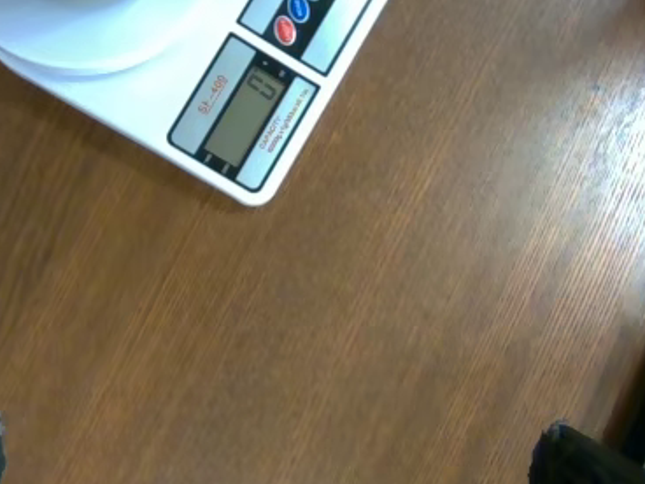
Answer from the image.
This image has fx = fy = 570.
how far do the fingers have to go forward to get to the scale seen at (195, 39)
No need to be exact. Reply in plain English.
The scale: 0.24m.
How far forward must the end effector still travel before its fingertips come level with the display? No need to be exact. Reply in plain English.
0.23m or so.
Which way should the end effector shift to line up with the display, left or right? Reply in plain English.
Left, that's it.
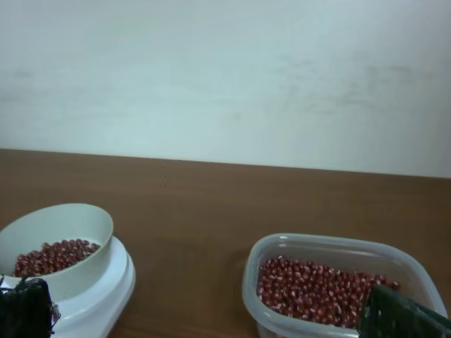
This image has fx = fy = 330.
how far do the fingers have to go forward to get to the scale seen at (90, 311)
No need to be exact. Reply in plain English.
The scale: 0.16m.
How far forward must the end effector still travel before its fingertips come level with the bowl seen at (66, 221)? No need to be exact. Reply in plain English.
0.25m or so.
Which way should the end effector shift to line up with the scale, left or right? Reply in plain English.
Left, that's it.
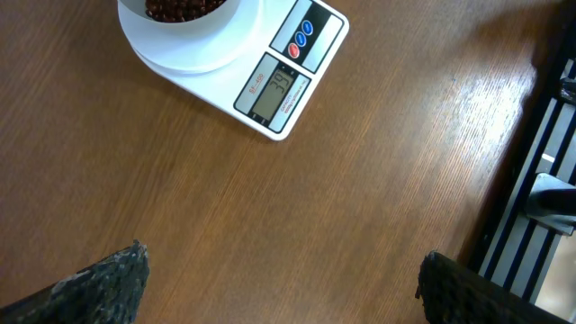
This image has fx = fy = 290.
how far do the fingers have to go forward to get to the scale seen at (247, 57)
No need to be exact. Reply in plain English.
The scale: 0.24m.
How far forward must the end effector still travel before its fingertips come level with the display seen at (281, 82)? No need to be exact. Reply in plain English.
0.23m or so.
Which way should the end effector shift to line up with the scale, left or right? Reply in plain English.
Left, that's it.
